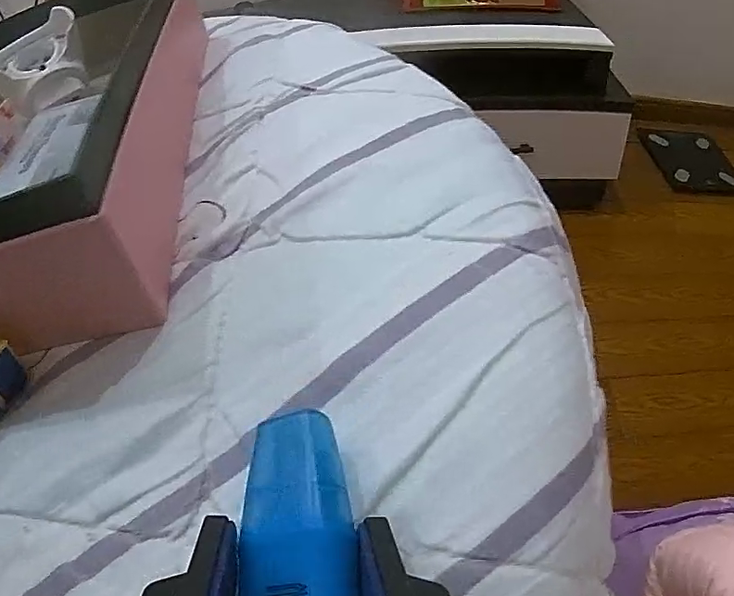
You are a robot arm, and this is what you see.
Could you estimate how far pixel <565, 558> is from the camera?
=> 0.119 m
Where along the depth axis is pixel <727, 99>, counting from the camera?
=> 1.424 m
How far off is pixel <41, 404> from whoever took this picture?
=> 0.152 m
What's the camera's distance to pixel <22, 518>?
=> 0.126 m
From the camera's point of view, is pixel <387, 94> more than 0.6 m away? Answer yes or no.
=> no
How far does pixel <49, 450> lie from the point of view of this shot?
=> 0.141 m
